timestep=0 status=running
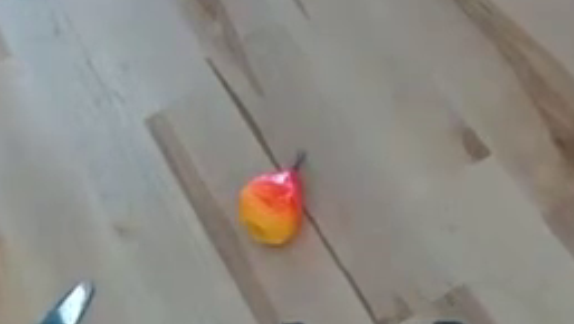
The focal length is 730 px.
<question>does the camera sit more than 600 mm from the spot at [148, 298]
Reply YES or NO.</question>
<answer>NO</answer>
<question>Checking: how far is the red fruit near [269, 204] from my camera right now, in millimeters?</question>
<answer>319</answer>
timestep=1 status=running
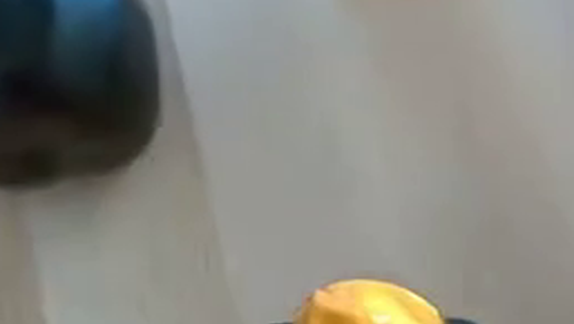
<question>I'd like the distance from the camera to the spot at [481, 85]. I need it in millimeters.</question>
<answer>182</answer>
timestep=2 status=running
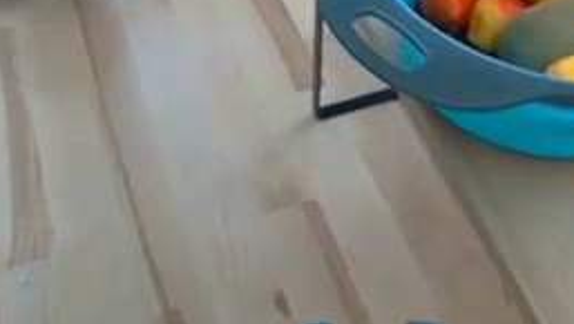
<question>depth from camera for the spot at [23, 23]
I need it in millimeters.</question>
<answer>628</answer>
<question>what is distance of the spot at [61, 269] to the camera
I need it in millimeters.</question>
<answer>479</answer>
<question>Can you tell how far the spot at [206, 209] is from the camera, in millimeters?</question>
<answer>505</answer>
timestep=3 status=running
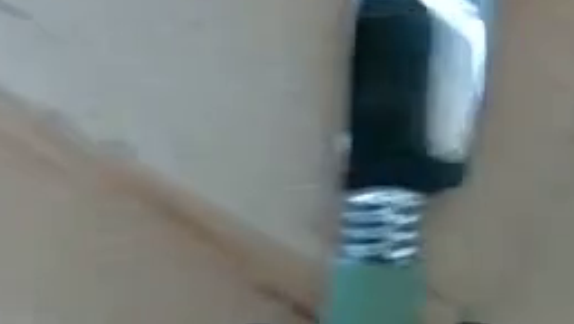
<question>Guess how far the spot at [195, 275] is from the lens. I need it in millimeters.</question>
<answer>100</answer>
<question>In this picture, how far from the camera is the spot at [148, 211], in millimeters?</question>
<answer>100</answer>
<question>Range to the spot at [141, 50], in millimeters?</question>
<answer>98</answer>
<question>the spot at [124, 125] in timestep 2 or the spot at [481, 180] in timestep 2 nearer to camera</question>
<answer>spot at [481, 180] in timestep 2</answer>
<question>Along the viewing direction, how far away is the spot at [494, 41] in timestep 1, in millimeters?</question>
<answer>186</answer>
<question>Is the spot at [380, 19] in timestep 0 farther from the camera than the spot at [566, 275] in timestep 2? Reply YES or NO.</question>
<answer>YES</answer>
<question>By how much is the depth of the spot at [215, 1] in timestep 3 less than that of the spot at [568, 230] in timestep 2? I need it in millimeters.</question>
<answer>214</answer>
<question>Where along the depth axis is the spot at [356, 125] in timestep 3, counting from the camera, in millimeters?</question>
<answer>90</answer>
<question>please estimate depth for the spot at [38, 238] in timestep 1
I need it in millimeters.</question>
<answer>182</answer>
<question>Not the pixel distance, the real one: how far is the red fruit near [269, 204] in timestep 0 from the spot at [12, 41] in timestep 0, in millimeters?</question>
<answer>188</answer>
